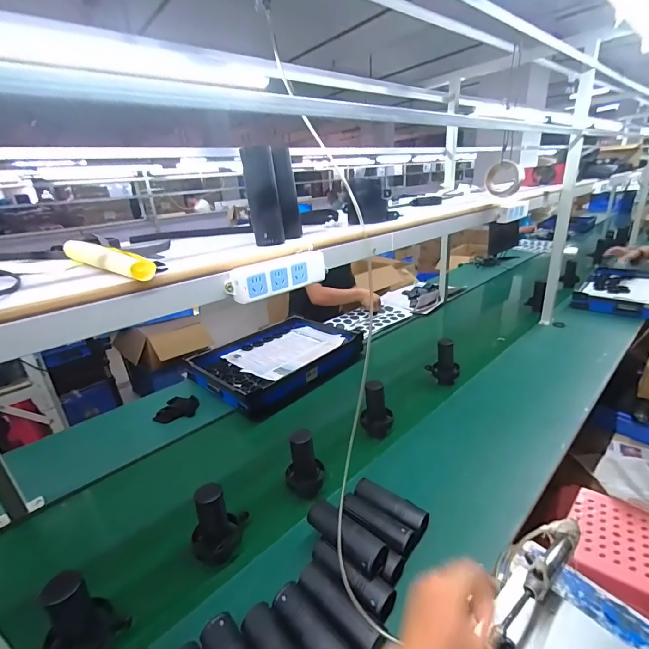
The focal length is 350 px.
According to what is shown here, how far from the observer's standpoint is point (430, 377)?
1349 millimetres

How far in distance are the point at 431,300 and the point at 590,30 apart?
1.270 meters

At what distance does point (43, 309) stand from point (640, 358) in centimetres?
193.9

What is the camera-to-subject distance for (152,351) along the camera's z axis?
2.446m

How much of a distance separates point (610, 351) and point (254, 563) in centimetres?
150.5

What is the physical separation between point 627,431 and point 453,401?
0.882 meters

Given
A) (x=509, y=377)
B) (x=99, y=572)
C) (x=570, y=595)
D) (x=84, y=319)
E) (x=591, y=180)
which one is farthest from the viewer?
(x=591, y=180)

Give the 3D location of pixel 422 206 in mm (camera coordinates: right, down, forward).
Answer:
(343, -414, 1233)

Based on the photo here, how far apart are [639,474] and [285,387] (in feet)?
4.226

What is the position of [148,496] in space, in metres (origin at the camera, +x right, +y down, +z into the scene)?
(-0.539, 0.526, 1.073)

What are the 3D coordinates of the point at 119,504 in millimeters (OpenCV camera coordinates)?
(-593, 521, 1017)

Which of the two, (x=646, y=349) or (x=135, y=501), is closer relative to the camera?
(x=135, y=501)

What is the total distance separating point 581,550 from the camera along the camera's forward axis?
3.151 feet

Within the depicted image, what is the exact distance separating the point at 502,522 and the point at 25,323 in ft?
3.220

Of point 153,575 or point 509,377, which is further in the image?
point 509,377

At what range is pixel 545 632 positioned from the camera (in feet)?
1.508

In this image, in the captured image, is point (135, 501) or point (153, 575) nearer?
point (153, 575)

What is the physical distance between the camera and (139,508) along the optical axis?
105.7 cm

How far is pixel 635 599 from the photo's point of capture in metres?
0.872

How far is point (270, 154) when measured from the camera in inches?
24.11

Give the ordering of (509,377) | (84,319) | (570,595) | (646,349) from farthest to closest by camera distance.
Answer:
(646,349), (509,377), (570,595), (84,319)

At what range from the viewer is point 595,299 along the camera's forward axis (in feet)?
5.802

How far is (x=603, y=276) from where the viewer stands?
6.874 feet
